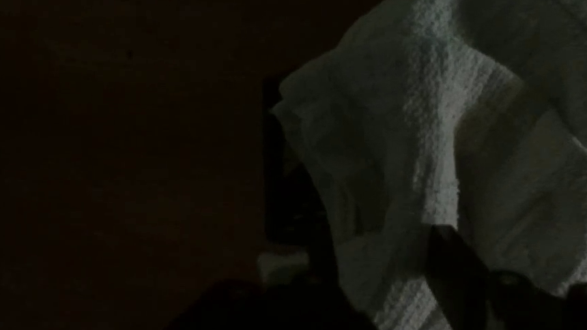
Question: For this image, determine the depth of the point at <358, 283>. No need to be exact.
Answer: 17 centimeters.

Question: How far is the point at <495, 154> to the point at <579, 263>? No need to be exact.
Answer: 5 centimeters.

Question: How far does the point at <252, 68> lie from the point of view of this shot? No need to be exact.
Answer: 35 centimeters.

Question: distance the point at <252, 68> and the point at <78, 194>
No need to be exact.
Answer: 20 centimeters.

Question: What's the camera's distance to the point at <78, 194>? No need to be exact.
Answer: 43 centimeters.

